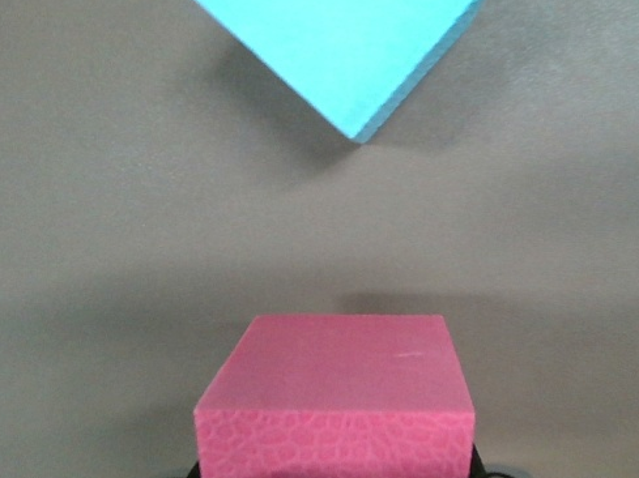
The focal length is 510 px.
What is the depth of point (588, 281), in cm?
20.1
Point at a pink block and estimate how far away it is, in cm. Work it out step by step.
Location: (337, 419)
Edges: (197, 437), (472, 437)
Size in pixels = 472 - 197 = 275 px
Real size ≈ 5.9 cm
Depth = focal length * real size / size in pixels = 510 * 5.9 / 275 = 10.9 cm
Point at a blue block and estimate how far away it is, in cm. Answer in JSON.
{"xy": [352, 15], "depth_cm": 12.7}
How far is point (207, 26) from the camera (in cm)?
19.1
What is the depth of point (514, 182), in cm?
19.6
